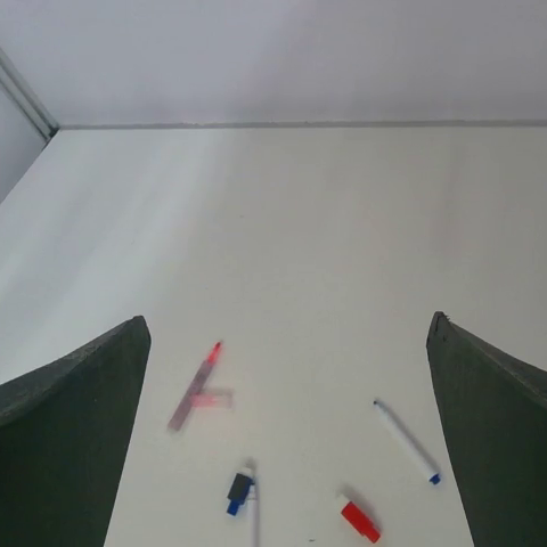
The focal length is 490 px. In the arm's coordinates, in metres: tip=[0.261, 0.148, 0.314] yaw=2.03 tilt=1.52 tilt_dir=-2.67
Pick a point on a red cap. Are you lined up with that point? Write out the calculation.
Red cap: at (353, 513)
Where the gripper would land if lowered straight down: (388, 514)
Gap right in the image ~ -0.026 m
Gap up in the image ~ 0.001 m
Image right, in the arm's axes = (cos(yaw), sin(yaw)) = (cos(2.03), sin(2.03)) = (-0.443, 0.896)
Image up, in the arm's axes = (-sin(yaw), cos(yaw)) = (-0.896, -0.443)
Move = gap right * image right + gap up * image up = -0.026 * (-0.443, 0.896) + 0.001 * (-0.896, -0.443) = (0.011, -0.024) m
Target = tip + move = (0.261, 0.148) + (0.011, -0.024) = (0.272, 0.124) m
Distance to move = sqrt(0.011**2 + (-0.024)**2) = 0.026 m
Lined up (within 0.02 m)? 0.026 >= 0.02, so no
